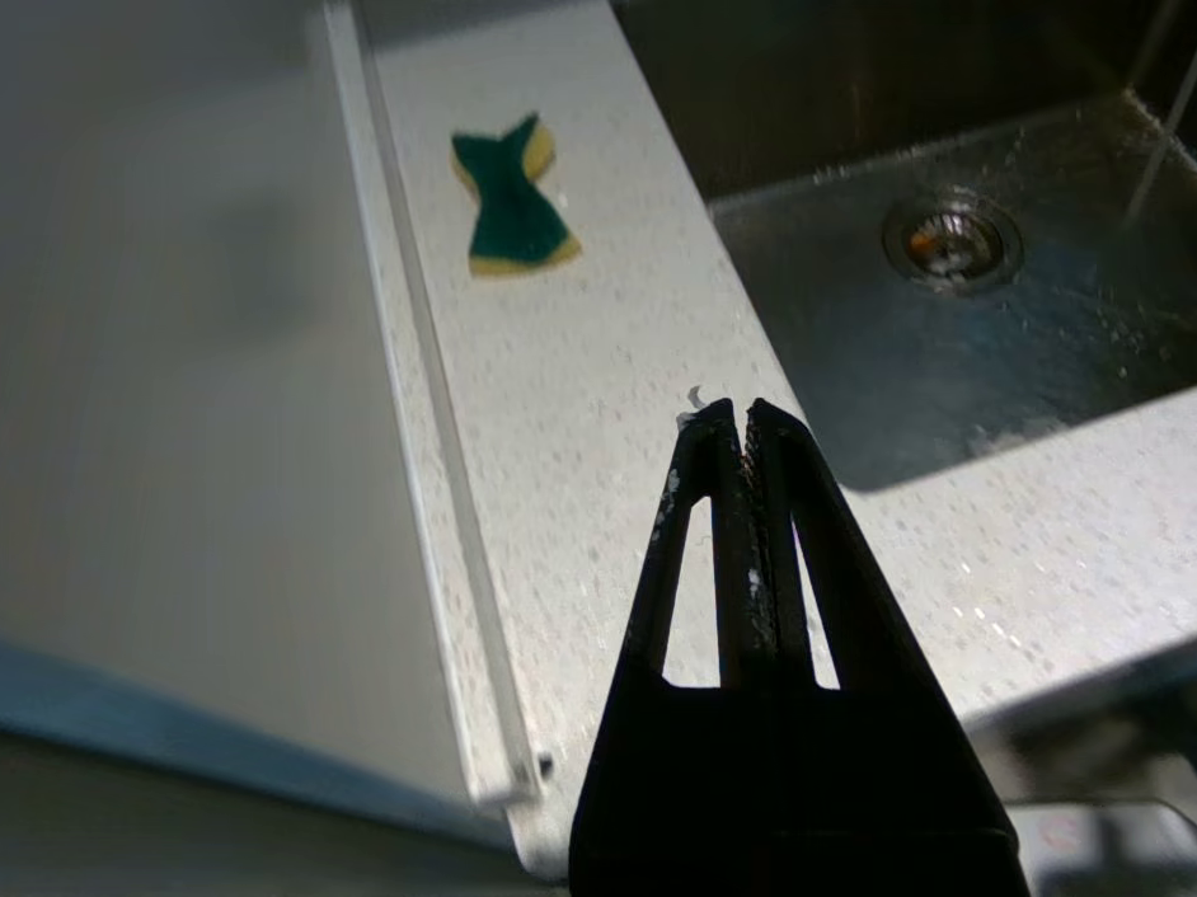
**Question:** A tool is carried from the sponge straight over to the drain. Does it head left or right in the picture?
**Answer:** right

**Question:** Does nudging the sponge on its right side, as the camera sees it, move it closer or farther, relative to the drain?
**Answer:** farther

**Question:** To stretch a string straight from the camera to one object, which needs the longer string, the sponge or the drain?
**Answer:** the drain

